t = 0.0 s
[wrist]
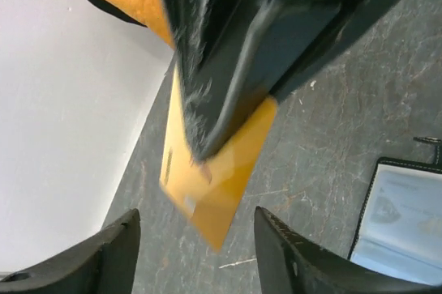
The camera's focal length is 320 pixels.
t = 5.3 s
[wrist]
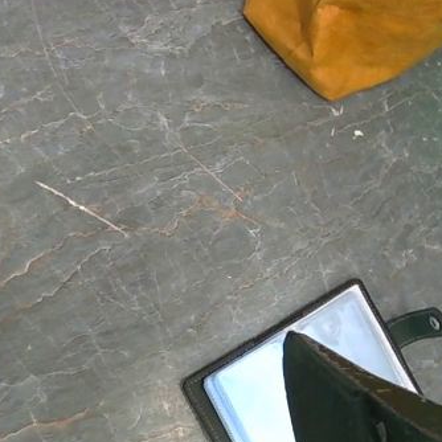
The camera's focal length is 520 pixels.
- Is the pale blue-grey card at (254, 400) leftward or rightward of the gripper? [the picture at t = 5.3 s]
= right
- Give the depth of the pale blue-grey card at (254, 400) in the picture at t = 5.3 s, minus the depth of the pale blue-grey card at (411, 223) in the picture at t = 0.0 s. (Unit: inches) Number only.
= 3.5
